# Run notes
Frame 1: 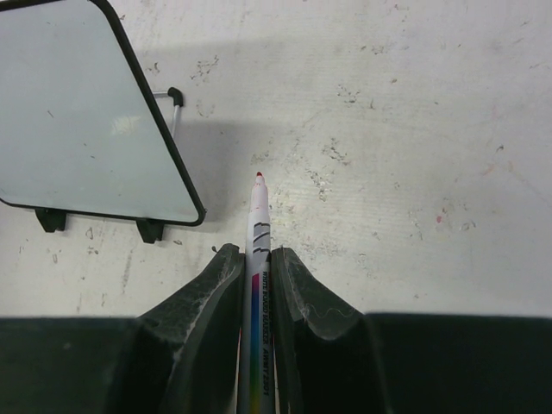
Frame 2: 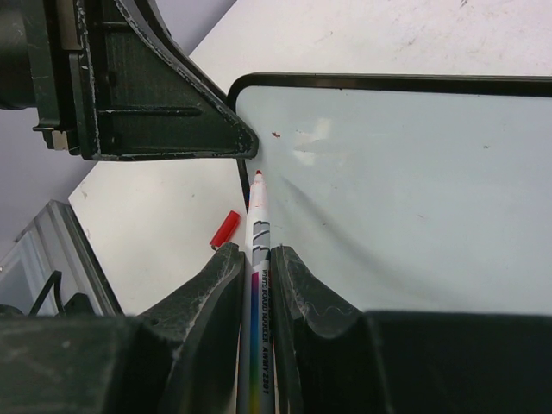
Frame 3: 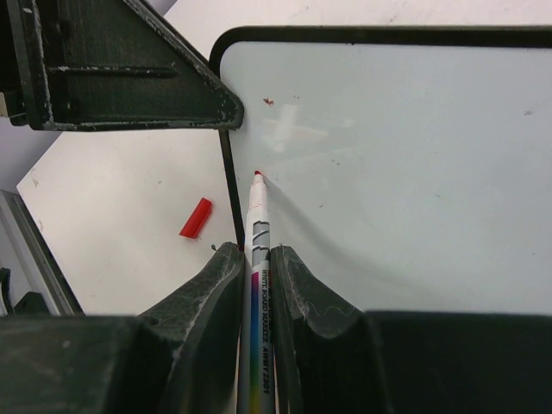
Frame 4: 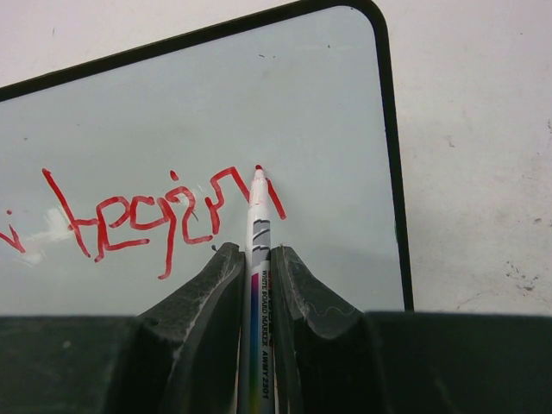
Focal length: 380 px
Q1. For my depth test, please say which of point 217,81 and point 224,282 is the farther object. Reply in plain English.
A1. The farther one is point 217,81.

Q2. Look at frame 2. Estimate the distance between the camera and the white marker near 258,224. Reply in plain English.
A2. 15.5 centimeters from the camera.

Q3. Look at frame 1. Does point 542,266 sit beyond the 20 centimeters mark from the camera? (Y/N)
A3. Y.

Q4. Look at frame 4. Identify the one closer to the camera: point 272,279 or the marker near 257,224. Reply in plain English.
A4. Looks like point 272,279.

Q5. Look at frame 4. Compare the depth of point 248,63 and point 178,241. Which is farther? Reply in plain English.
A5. I'd go with point 178,241.

